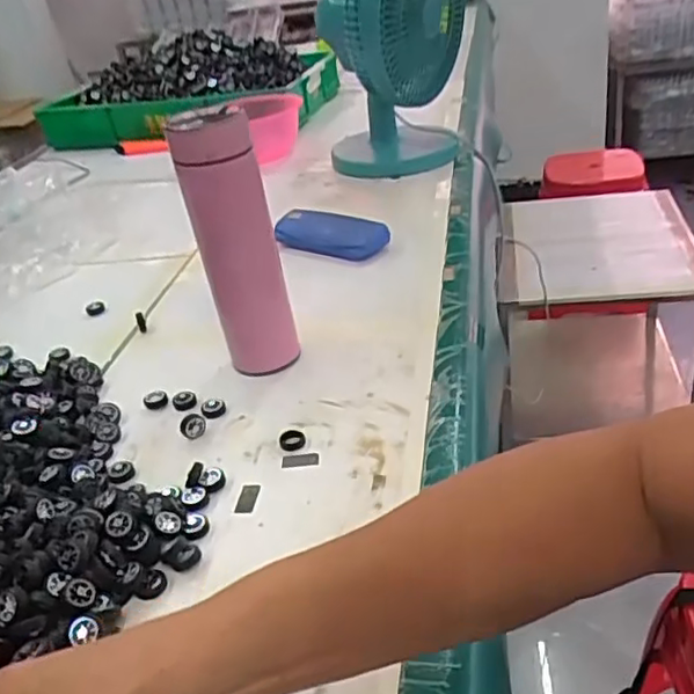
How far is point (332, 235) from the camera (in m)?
0.83
